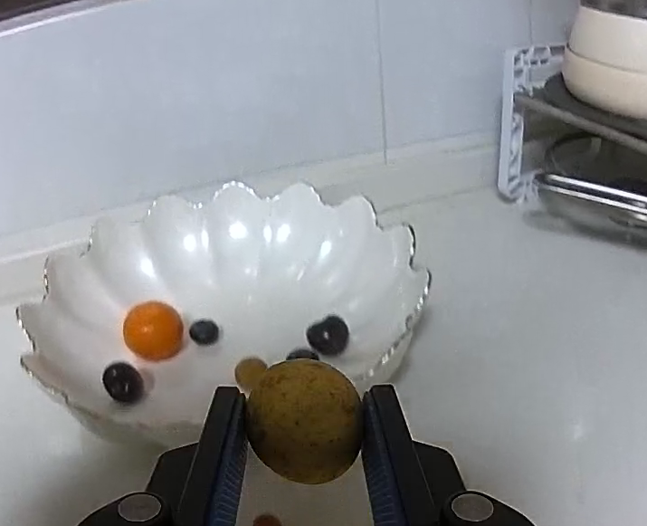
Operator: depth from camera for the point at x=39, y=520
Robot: 11.0 in, roughly.
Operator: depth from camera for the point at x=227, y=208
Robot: 19.2 in, roughly.
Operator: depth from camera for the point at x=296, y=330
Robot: 16.2 in, roughly.
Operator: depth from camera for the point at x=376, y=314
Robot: 15.2 in, roughly.
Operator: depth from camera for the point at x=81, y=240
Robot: 19.4 in, roughly.
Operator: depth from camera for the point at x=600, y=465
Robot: 11.4 in, roughly.
